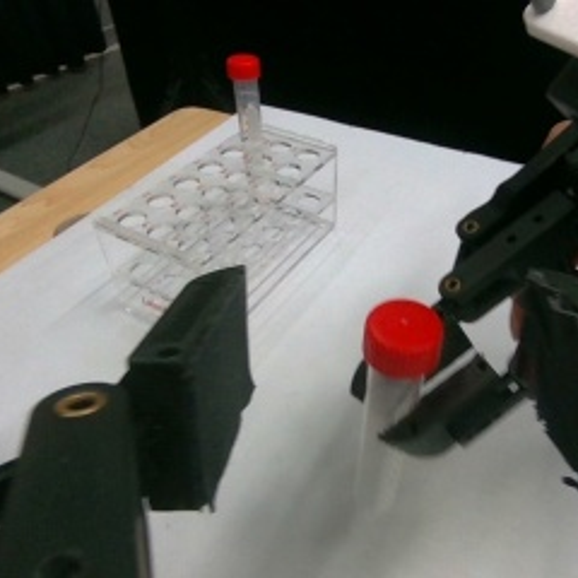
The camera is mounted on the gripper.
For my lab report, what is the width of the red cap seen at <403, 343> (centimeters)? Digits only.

2.0

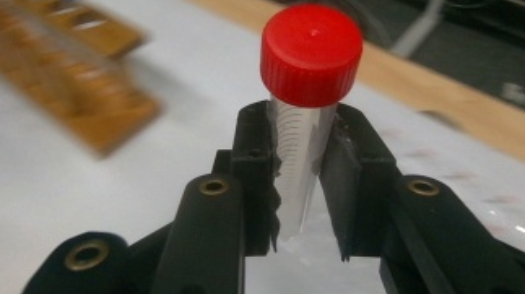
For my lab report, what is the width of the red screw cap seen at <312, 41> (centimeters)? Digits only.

1.6

